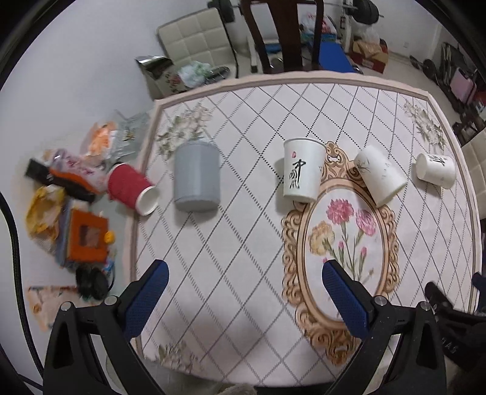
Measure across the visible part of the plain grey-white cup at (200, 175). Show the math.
True size ≈ 7.4 cm
Endpoints: (174, 176), (219, 175)
Apparent size = √((219 − 174)² + (176 − 175)²) = 45 px
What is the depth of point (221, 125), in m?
0.379
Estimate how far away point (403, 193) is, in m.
0.258
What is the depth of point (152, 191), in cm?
33.2
